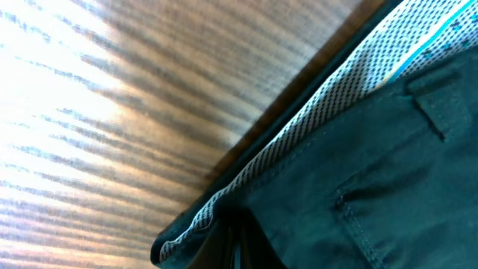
<question>Is the pale inner waistband at (314,119) higher or lower than the gripper's aim point in the wrist camera, and by what distance?
[A] up by 1.6in
[B] down by 1.6in</question>
<answer>[A]</answer>
<question>Looking down from my wrist, is the pale inner waistband at (314,119) off to my left?
[A] Yes
[B] No</question>
<answer>[B]</answer>
